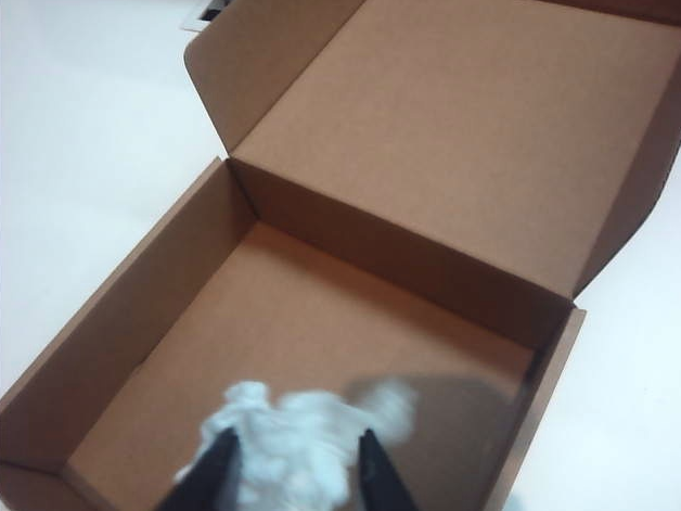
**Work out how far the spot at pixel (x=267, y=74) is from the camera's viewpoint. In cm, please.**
28.0

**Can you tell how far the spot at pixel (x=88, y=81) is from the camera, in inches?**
17.1

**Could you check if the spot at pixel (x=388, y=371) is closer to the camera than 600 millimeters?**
Yep

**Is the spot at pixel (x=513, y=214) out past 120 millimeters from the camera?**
Yep

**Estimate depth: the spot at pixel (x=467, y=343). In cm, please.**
25.8

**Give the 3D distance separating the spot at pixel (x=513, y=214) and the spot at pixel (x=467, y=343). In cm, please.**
7.4

